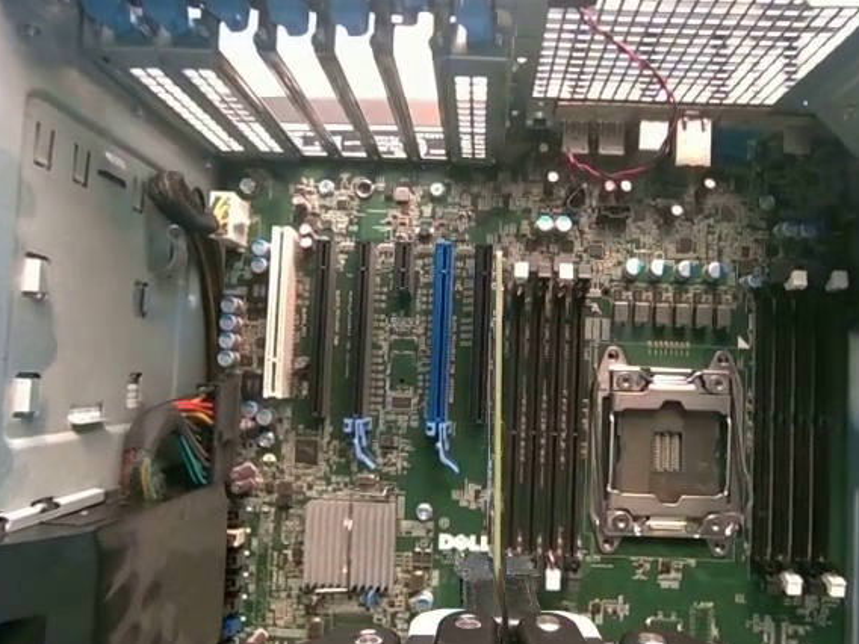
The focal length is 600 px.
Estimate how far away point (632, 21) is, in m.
0.210
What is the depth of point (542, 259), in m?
0.308
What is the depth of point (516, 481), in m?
0.300
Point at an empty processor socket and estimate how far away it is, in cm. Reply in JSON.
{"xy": [663, 452], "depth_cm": 30.0}
